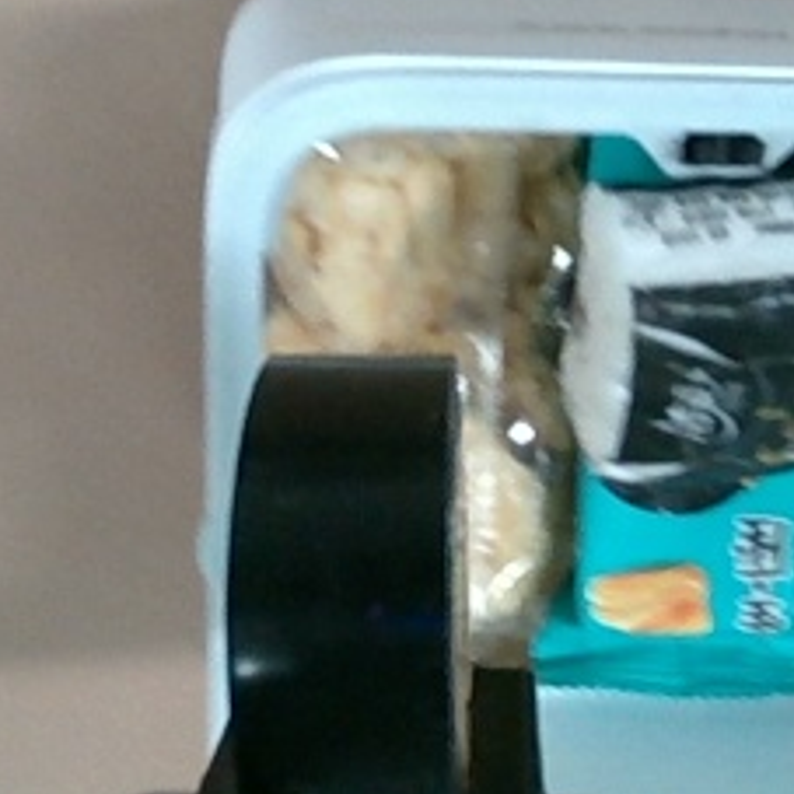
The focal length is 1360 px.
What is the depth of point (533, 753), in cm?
14.1
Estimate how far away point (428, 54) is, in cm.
18.7
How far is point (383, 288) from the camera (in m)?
0.23
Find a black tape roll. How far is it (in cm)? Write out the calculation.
Pixel: (341, 522)
Edge pixels: (228, 630), (452, 628)
Size in pixels = √((452 - 228)² + (630 - 628)²) = 224 px
Real size ≈ 2.1 cm
Depth = focal length · real size / size in pixels = 1360 · 2.1 / 224 = 12.8 cm
